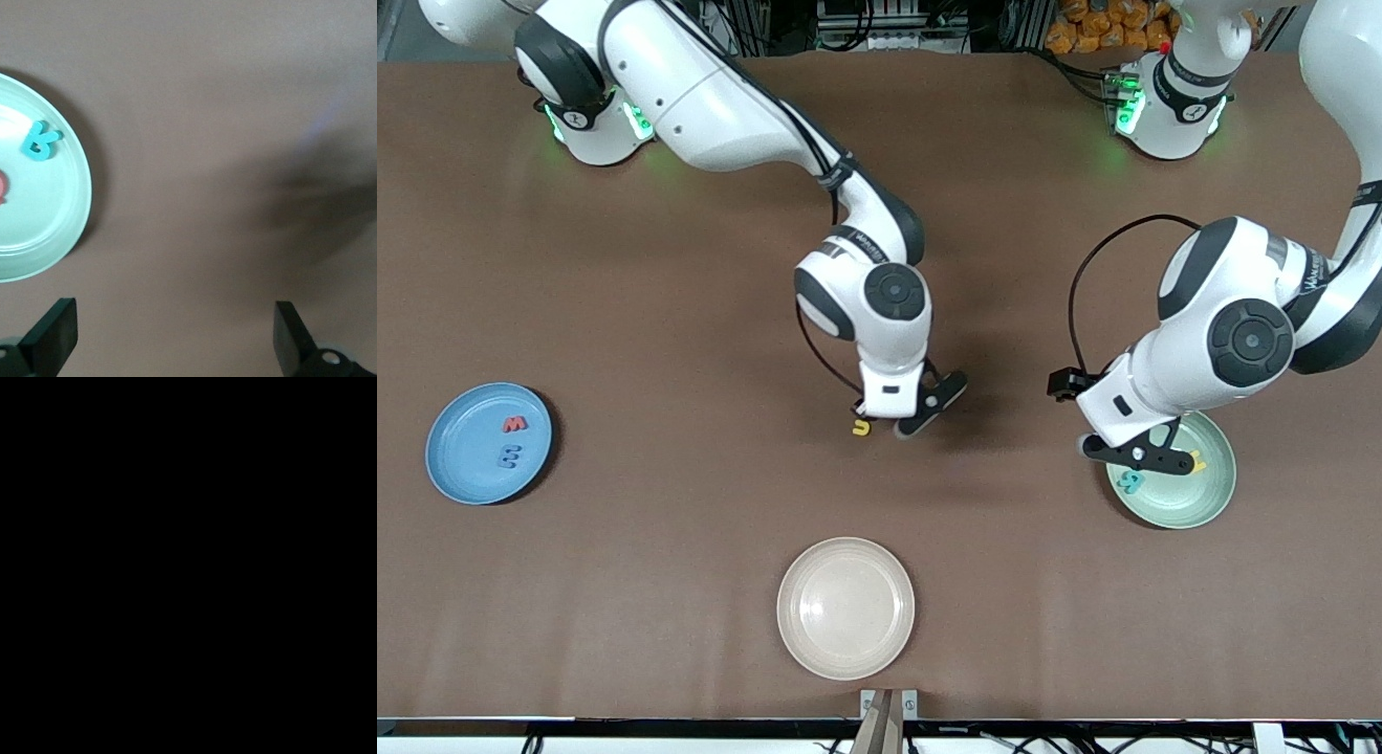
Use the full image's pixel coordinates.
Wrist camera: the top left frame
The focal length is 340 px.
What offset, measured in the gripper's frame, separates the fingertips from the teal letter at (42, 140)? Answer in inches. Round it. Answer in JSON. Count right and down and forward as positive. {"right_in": -5, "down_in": -4, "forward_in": 6}
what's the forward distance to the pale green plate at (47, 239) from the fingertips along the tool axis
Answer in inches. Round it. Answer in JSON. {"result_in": 7}
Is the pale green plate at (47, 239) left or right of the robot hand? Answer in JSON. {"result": "left"}
